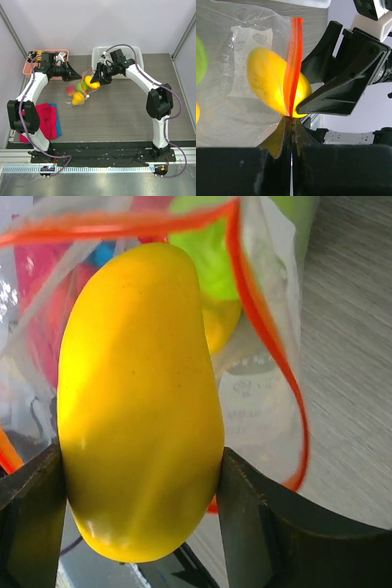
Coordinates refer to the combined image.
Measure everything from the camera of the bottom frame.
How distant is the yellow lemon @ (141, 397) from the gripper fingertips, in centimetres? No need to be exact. 4
